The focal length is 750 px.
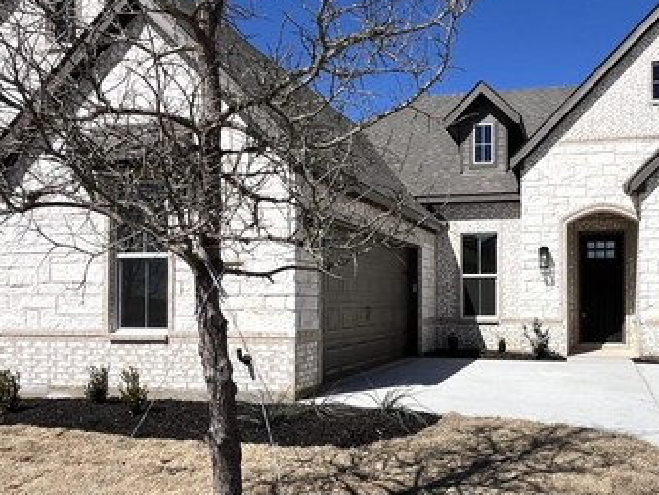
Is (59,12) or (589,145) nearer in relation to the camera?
(59,12)

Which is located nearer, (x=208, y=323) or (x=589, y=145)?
(x=208, y=323)

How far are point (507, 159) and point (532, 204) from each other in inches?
78.0

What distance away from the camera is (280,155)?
4.48m

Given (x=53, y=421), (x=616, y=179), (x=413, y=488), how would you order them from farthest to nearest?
(x=616, y=179), (x=53, y=421), (x=413, y=488)

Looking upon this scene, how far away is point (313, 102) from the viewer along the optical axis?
496cm

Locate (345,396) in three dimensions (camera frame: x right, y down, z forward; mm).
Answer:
(236, 2134, 10885)

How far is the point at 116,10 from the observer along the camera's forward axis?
14.8ft

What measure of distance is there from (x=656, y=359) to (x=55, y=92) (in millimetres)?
14293

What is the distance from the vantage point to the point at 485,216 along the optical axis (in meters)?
18.3

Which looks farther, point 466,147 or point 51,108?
point 466,147

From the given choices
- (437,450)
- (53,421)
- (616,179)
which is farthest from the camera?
(616,179)

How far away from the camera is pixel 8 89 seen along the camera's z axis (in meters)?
4.50

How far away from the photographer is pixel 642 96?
17.0m

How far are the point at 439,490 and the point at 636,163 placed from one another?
12707 mm

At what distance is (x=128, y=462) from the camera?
7.77m

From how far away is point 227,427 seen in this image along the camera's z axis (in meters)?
4.68

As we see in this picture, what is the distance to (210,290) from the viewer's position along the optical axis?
4.45 m

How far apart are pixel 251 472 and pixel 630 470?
3.56 meters

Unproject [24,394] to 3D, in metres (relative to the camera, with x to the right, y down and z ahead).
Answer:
(-4.59, 2.21, 11.71)

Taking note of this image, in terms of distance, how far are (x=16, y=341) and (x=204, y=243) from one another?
8452mm

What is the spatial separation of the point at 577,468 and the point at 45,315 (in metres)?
8.18

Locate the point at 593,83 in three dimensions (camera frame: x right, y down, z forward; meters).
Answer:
(6.17, -3.84, 17.07)
